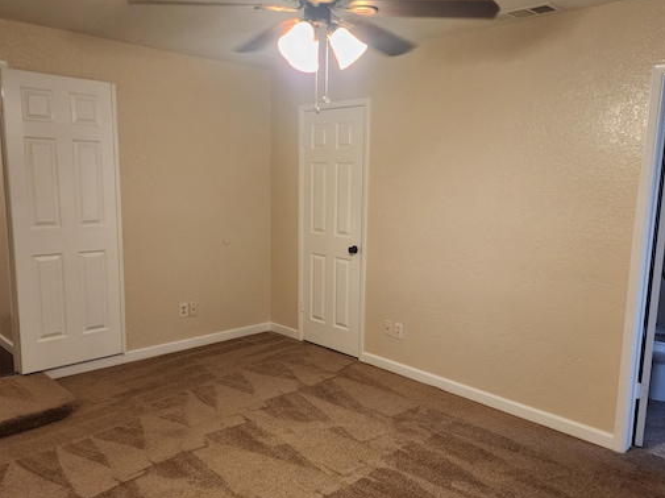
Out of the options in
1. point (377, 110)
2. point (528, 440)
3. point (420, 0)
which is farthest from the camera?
point (377, 110)

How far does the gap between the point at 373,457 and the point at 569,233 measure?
1.72 meters

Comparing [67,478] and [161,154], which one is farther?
[161,154]

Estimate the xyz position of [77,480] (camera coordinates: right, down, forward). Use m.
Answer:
(-1.27, 1.15, 2.63)

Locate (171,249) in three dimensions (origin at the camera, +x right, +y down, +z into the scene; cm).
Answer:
(-135, 1, 451)

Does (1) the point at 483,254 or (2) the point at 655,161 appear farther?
(1) the point at 483,254

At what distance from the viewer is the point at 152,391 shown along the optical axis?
3.73 metres

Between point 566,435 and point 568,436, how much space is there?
14mm

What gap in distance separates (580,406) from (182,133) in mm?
3566

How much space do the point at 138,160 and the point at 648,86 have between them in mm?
3472

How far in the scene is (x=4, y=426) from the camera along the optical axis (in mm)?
3067

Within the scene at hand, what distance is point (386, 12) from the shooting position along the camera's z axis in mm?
2236

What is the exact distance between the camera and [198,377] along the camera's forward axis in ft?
13.2

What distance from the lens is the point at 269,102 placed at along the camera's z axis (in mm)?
5050

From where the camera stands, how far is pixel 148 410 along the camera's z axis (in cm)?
343

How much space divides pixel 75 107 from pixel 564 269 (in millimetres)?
3471

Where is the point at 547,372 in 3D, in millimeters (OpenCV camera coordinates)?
(1340, 770, 3307)

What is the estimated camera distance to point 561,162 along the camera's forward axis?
3169 mm

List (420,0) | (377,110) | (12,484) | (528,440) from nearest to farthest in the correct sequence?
(420,0), (12,484), (528,440), (377,110)

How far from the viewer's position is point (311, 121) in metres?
4.69

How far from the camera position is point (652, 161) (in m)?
2.83

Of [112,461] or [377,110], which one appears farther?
[377,110]

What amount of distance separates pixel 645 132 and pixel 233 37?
2695mm
